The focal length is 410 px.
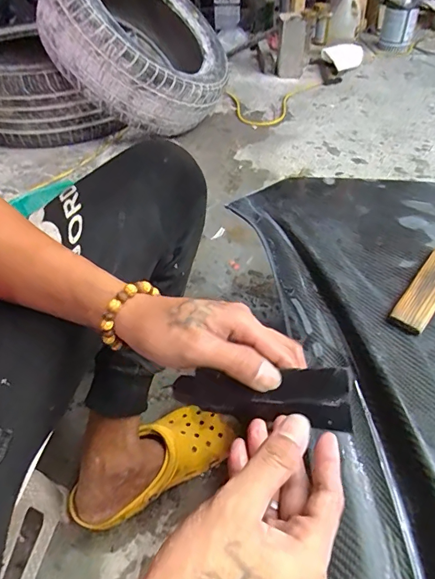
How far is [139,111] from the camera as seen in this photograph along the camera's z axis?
1244mm

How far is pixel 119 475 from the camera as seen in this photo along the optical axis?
545 millimetres

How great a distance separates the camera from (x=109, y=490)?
21.52 inches

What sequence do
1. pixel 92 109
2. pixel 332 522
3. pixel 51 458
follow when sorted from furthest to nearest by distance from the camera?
pixel 92 109 → pixel 51 458 → pixel 332 522

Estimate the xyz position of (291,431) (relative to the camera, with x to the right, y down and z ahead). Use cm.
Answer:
(4.2, 8.0, 22.8)

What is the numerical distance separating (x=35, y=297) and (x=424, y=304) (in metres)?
0.39

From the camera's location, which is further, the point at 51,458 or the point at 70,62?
the point at 70,62

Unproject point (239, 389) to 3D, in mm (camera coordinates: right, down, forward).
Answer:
(17, 76, 309)

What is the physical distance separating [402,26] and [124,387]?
2438mm

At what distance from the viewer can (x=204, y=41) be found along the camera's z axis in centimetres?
147.0

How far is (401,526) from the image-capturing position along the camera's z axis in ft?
1.04

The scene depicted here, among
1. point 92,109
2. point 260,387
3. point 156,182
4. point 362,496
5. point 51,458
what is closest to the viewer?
point 260,387

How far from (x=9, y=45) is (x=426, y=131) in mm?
1621

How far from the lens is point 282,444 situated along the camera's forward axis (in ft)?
0.73

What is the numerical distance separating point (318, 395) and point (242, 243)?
78.5 centimetres

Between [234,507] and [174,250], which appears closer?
[234,507]

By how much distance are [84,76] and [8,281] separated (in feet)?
3.48

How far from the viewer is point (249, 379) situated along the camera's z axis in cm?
28.7

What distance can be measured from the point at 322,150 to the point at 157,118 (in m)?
0.55

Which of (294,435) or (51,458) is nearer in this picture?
(294,435)

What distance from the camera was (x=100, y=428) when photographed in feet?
1.81

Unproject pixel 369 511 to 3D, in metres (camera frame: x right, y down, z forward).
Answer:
(0.119, 0.174, 0.316)

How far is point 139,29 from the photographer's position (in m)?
1.52
